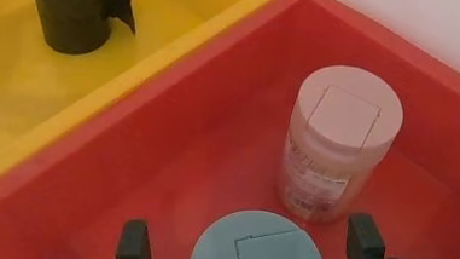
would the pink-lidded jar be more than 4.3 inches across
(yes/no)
No.
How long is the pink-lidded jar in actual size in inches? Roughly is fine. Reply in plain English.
Looks like 3 inches.
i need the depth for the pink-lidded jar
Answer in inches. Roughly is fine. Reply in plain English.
9 inches or so.
